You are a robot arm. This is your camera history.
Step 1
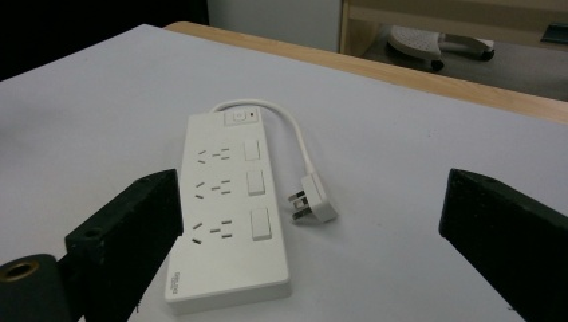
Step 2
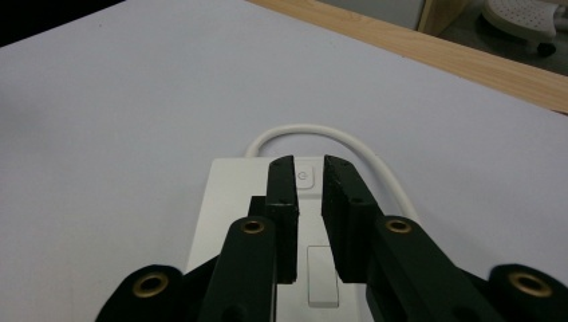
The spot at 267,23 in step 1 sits 167.2cm from the camera.
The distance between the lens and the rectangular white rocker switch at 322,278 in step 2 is 13.9cm.
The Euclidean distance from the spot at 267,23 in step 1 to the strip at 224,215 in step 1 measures 166.1cm.
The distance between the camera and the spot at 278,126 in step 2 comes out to 24.5cm.
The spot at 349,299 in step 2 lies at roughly 13.3cm from the camera.
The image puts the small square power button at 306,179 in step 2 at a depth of 17.6cm.
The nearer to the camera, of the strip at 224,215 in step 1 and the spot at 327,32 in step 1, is the strip at 224,215 in step 1.
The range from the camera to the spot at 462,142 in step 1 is 32.0cm.
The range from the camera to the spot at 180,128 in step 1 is 36.4cm.
